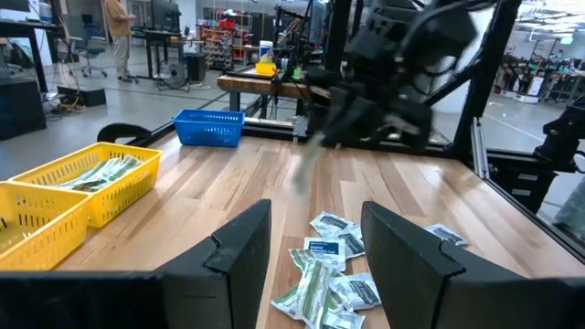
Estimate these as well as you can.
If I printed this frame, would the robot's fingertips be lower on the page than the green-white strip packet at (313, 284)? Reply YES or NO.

NO.

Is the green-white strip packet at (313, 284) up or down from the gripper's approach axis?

Down.

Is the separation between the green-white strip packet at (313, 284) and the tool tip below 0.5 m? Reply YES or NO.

YES.

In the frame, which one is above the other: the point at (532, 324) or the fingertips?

The fingertips.

